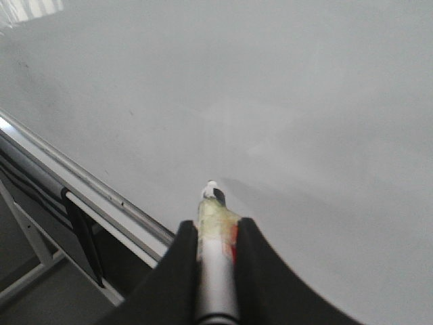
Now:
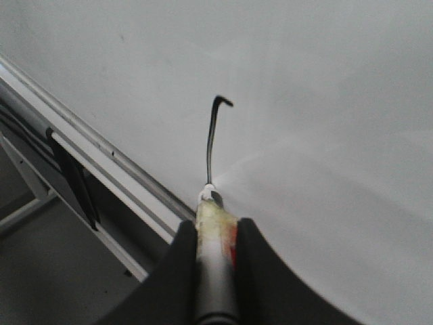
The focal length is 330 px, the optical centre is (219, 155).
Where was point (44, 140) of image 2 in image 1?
[58, 200]
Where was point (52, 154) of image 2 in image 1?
[65, 212]
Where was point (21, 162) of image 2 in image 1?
[29, 226]
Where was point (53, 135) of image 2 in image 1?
[68, 194]
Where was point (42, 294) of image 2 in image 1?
out of view
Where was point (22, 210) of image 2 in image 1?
[28, 276]
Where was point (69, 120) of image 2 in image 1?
[84, 179]
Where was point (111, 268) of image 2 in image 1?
out of view
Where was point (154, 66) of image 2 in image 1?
[156, 131]
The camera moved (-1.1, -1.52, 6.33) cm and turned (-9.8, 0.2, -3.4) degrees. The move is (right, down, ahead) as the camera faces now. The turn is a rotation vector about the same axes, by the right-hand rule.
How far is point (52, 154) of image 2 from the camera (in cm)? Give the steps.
Same point in image 1: (65, 212)
Lens distortion: small
With the camera's turn undone = (65, 212) rotated by (9.8, -0.2, 3.4) degrees = (64, 146)
Disparity in x = 64 - 52 = 12 px
Pixels from centre = 64 - 219 = -155 px
Depth = (focal length * move right - pixels from centre * move ahead) / disparity = (330 * (-1.1) - (-155) * 6.33) / 12 = (-363 - (-981.15)) / 12 = 618.15 / 12 = 51.5 cm
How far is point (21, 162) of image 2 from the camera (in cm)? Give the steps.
Same point in image 1: (29, 226)
Lens distortion: small
With the camera's turn undone = (29, 226) rotated by (9.8, -0.2, 3.4) degrees = (29, 157)
Disparity in x = 29 - 21 = 8 px, too small to triangulate
Depth: about 103.4 cm
